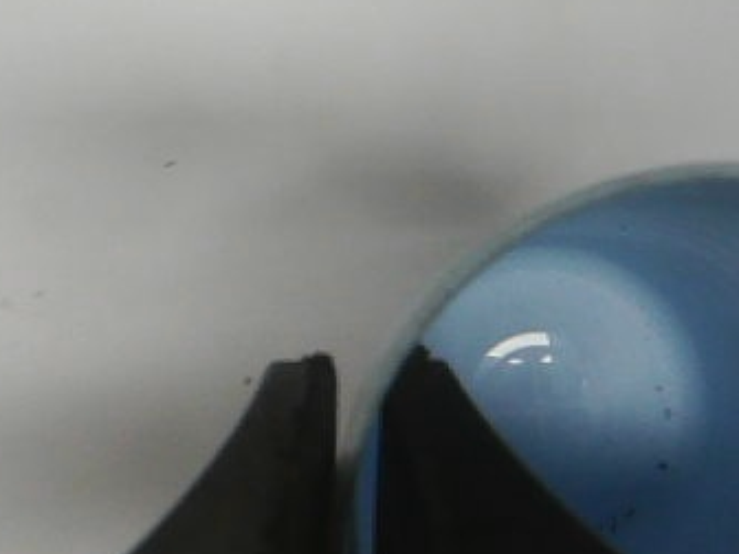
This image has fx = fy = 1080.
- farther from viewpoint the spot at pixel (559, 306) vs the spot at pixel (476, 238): spot at pixel (476, 238)
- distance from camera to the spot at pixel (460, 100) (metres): 0.222
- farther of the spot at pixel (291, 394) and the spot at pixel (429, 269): spot at pixel (429, 269)
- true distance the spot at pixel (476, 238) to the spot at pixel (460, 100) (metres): 0.029
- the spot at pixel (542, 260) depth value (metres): 0.186
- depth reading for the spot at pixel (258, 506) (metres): 0.089
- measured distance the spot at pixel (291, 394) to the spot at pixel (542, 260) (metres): 0.081
